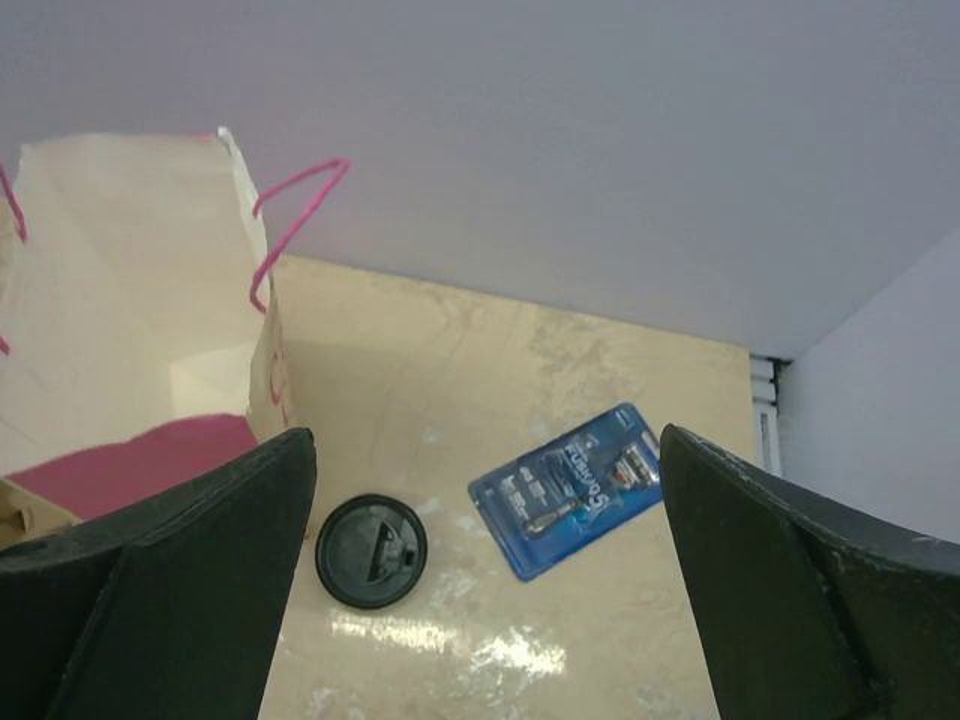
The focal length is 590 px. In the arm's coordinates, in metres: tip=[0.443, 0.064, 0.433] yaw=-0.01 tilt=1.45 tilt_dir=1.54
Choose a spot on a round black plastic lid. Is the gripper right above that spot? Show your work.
Round black plastic lid: pixel (371, 543)
Spot straight below the gripper: (432, 652)
Error right in the picture: about -0.058 m
Error up in the picture: about 0.080 m
Picture right, in the arm's axes = (cos(yaw), sin(yaw)) = (cos(-0.01), sin(-0.01)) = (1.000, -0.010)
Picture up, in the arm's axes = (-sin(yaw), cos(yaw)) = (0.010, 1.000)
Move = error right * picture right + error up * picture up = -0.058 * (1.000, -0.010) + 0.080 * (0.010, 1.000) = (-0.057, 0.081) m
Target = tip + move = (0.443, 0.064) + (-0.057, 0.081) = (0.386, 0.145) m
Distance to move = sqrt((-0.057)^2 + 0.081^2) = 0.099 m
Lined up (within 0.02 m)? 0.099 >= 0.02, so no
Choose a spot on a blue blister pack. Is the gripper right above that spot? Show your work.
Blue blister pack: pixel (551, 501)
Spot straight below the gripper: (432, 652)
Error right in the picture: about 0.105 m
Error up in the picture: about 0.131 m
Picture right, in the arm's axes = (cos(yaw), sin(yaw)) = (cos(-0.01), sin(-0.01)) = (1.000, -0.010)
Picture up, in the arm's axes = (-sin(yaw), cos(yaw)) = (0.010, 1.000)
Move = error right * picture right + error up * picture up = 0.105 * (1.000, -0.010) + 0.131 * (0.010, 1.000) = (0.106, 0.130) m
Target = tip + move = (0.443, 0.064) + (0.106, 0.130) = (0.549, 0.194) m
Distance to move = sqrt(0.106^2 + 0.130^2) = 0.168 m
Lined up (within 0.02 m)? 0.168 >= 0.02, so no
